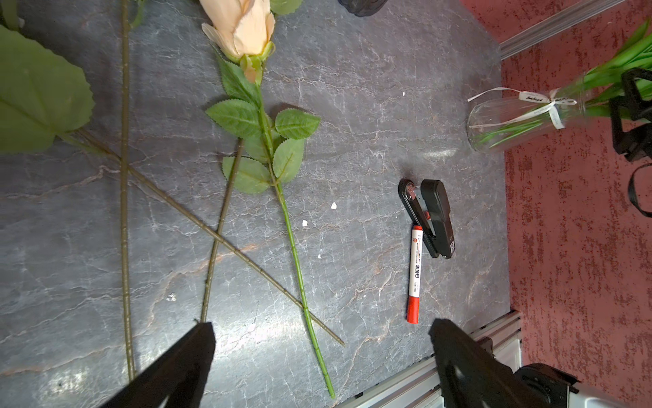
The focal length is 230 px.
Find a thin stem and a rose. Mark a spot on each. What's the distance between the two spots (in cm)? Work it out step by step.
Thin stem: pixel (241, 143), depth ≈ 23.2 cm
Rose: pixel (243, 19), depth ≈ 18.7 cm
Offset in the image plane ≈ 8.6 cm
Depth offset = 23.2 − 18.7 = 4.5 cm
Straight-line distance = √(offset in the image plane² + depth offset²) = √(8.6² + 4.5²) = 9.7 cm
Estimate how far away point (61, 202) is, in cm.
16.3
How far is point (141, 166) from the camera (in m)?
0.190
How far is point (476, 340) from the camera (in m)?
0.498
